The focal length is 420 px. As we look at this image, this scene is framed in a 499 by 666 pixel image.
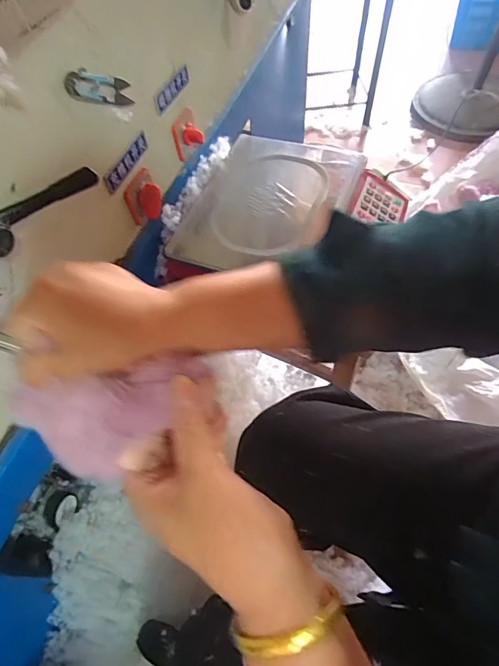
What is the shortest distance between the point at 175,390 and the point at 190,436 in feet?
0.091

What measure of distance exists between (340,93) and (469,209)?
1.643 meters

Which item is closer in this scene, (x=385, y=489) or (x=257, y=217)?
(x=385, y=489)

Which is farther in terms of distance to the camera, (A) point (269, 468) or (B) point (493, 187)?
(B) point (493, 187)

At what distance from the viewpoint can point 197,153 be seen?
27.49 inches

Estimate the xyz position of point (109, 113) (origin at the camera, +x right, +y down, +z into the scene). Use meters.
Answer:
(-0.162, -0.255, 0.487)

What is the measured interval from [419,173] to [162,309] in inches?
54.82

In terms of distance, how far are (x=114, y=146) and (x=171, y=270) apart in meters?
0.180

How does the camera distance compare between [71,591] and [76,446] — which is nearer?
[76,446]

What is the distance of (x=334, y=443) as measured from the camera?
425 mm

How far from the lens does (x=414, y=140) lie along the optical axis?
1485mm

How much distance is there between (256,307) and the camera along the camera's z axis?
0.887 ft

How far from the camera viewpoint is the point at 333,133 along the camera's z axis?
5.090 ft

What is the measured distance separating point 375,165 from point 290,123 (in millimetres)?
356

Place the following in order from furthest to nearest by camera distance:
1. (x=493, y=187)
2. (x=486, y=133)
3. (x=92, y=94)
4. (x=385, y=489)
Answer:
(x=486, y=133) → (x=493, y=187) → (x=92, y=94) → (x=385, y=489)

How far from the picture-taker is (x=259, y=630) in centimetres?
21.1

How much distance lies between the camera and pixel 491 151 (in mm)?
1304

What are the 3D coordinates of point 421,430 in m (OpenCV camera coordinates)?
(0.177, 0.099, 0.430)

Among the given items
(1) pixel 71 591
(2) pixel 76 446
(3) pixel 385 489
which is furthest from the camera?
(1) pixel 71 591

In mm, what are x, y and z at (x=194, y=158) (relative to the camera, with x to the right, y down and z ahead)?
(-91, -289, 695)

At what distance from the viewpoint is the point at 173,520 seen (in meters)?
0.231

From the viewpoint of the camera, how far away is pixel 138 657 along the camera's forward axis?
25.78 inches

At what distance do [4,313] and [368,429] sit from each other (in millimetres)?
378
